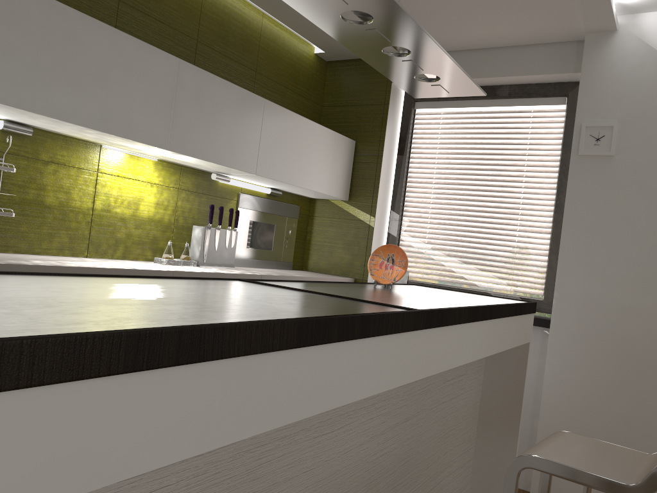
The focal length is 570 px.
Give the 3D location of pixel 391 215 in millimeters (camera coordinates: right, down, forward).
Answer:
(451, -224, 4098)

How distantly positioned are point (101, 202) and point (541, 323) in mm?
2493

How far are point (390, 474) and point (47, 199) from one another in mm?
1850

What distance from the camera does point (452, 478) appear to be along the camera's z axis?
261 centimetres

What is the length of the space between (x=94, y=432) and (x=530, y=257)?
3.33 m

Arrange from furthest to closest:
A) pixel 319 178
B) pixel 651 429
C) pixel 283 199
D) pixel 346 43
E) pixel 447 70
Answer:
pixel 283 199 → pixel 319 178 → pixel 651 429 → pixel 447 70 → pixel 346 43

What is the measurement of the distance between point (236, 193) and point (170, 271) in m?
1.11

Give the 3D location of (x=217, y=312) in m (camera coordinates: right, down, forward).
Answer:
(-0.20, 0.12, 1.03)

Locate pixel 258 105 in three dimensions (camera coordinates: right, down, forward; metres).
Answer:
(-0.39, -0.78, 3.15)

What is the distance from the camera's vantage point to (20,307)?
82 cm

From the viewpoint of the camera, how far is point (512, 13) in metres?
3.11

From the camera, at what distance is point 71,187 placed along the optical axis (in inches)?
103

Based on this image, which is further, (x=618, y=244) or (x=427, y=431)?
(x=618, y=244)

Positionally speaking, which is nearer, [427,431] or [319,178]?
[427,431]

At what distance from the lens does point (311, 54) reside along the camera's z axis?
410 cm

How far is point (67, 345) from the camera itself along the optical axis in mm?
640

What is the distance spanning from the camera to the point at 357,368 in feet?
4.13

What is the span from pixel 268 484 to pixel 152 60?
6.28ft

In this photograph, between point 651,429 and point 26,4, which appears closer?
point 26,4

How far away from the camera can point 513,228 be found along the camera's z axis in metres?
3.69

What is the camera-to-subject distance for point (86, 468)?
685 millimetres

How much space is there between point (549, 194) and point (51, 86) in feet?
9.29

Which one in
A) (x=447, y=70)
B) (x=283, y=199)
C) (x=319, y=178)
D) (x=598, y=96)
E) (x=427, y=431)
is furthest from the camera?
(x=283, y=199)
